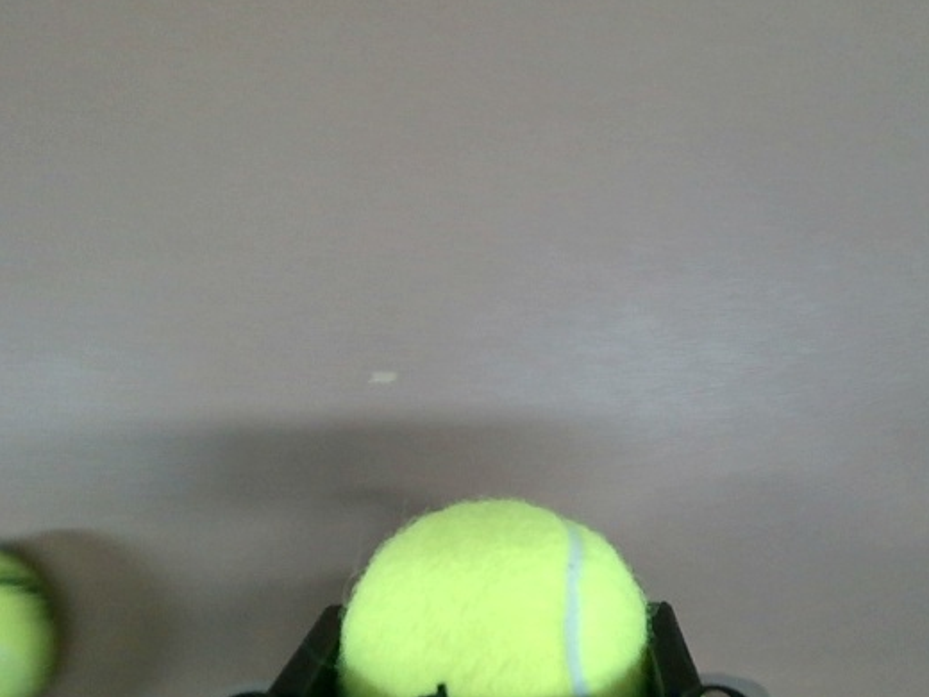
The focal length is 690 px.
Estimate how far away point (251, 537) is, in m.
0.245
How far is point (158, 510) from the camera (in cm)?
24.4
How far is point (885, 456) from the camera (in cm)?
24.7
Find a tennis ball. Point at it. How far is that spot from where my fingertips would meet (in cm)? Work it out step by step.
Where the fingertips would meet: at (498, 633), depth ≈ 16.4 cm
Tennis ball: at (493, 629), depth ≈ 12.4 cm
Ahead = object depth - fingertip depth = 12.4 - 16.4 = -4.0 cm
Right of the fingertips ≈ 0.2 cm
Down from the fingertips ≈ -1.5 cm
Straight-line distance = √(ahead² + right² + down²) = √((-4.0)² + 0.2² + (-1.5)²) = 4.3 cm
